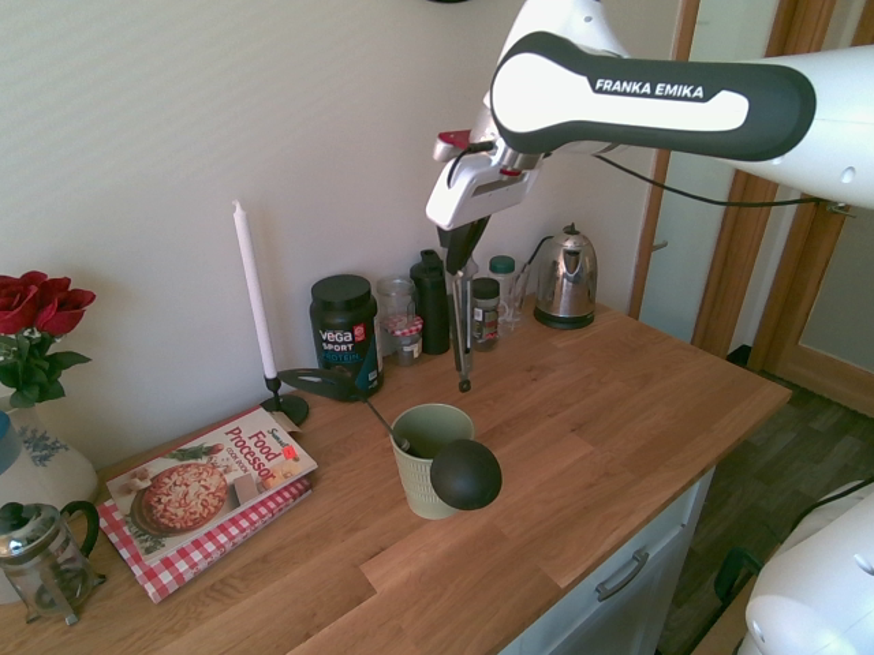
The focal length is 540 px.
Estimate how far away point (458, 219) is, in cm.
62.4
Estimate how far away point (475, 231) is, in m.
0.705
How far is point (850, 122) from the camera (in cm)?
35.8
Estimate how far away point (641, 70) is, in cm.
40.8
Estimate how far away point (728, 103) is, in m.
0.379
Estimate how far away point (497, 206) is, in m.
0.692
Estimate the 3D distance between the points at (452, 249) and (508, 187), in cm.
10.9
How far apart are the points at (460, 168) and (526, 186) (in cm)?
16.9
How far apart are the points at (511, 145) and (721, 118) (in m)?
0.180
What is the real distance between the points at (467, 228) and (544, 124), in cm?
24.2
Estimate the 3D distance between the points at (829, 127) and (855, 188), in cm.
5.2
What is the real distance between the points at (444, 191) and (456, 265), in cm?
15.4
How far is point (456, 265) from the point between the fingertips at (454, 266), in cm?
1.5
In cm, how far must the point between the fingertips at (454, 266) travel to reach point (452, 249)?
3.2
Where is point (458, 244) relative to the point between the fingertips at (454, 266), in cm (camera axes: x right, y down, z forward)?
0.4, -2.5, -3.4
